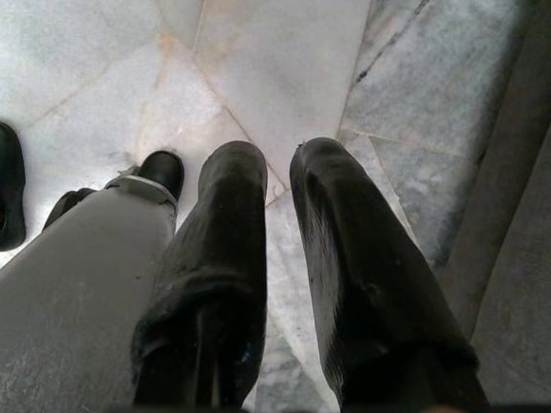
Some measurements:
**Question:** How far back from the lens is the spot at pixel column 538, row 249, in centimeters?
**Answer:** 46

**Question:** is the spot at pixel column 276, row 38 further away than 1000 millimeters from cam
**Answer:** no

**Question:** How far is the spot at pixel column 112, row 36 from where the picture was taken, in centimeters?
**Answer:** 57

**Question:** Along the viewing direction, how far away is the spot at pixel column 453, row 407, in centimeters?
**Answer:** 6

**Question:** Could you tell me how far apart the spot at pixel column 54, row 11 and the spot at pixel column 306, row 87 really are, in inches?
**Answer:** 16

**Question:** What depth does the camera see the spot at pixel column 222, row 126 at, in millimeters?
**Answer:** 622

